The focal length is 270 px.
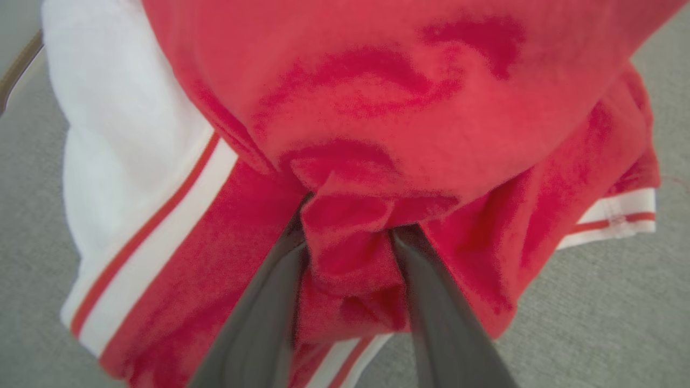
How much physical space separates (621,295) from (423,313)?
10.5 cm

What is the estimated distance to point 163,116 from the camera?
3.89 inches

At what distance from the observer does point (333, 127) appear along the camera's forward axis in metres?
0.08

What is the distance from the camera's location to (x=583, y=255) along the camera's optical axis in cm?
10.6

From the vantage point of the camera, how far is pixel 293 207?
0.315ft

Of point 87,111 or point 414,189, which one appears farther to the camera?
point 87,111

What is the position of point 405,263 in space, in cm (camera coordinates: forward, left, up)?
(7.8, -1.8, -2.4)

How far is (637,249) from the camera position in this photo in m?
0.11

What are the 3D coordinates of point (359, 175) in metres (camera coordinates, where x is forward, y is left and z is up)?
(0.078, -0.004, 0.002)

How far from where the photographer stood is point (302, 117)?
79mm

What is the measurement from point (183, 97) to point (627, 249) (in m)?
0.20

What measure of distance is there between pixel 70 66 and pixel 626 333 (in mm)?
251

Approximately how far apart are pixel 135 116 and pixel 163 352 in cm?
8.8

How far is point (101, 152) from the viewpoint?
96 mm

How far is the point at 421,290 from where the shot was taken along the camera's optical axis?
0.07 meters

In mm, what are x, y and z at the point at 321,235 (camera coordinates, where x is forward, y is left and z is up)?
(78, 7, -16)

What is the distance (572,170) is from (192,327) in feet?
0.51

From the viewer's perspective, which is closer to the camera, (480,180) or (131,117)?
(480,180)

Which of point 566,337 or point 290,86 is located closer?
point 290,86

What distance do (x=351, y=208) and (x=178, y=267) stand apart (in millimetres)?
65

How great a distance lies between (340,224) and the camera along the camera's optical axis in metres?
0.08
